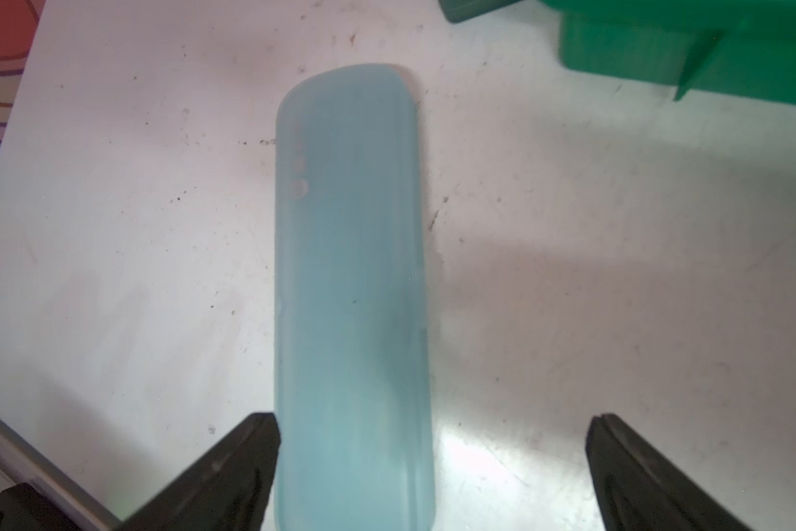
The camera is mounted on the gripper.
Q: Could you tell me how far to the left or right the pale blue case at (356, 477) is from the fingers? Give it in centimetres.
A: Maybe 4.2 centimetres to the left.
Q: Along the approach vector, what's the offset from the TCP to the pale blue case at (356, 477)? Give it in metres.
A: About 0.030 metres.
